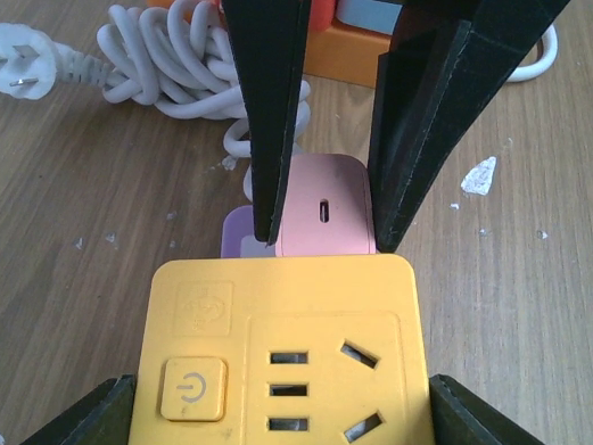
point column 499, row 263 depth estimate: 0.205 m
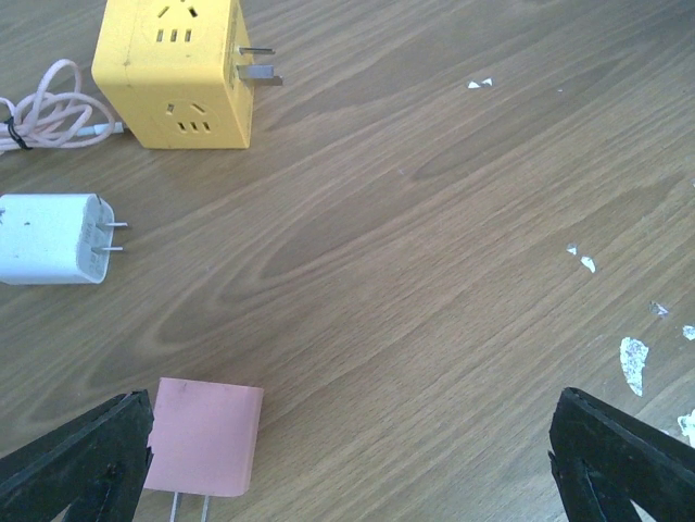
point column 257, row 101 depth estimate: 0.251 m
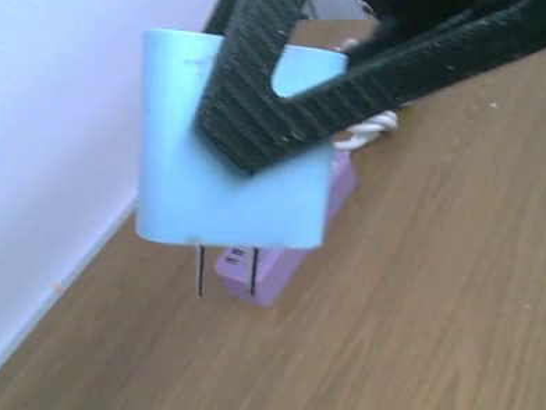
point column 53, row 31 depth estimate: 0.517 m
